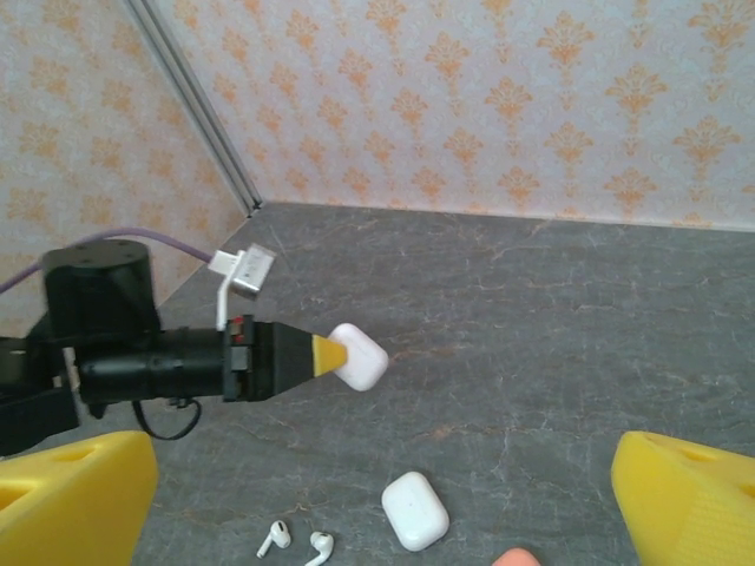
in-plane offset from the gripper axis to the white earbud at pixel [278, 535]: left by 92 mm / down by 309 mm
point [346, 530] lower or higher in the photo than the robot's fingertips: lower
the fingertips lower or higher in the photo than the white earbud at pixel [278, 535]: higher
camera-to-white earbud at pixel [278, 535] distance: 405 mm
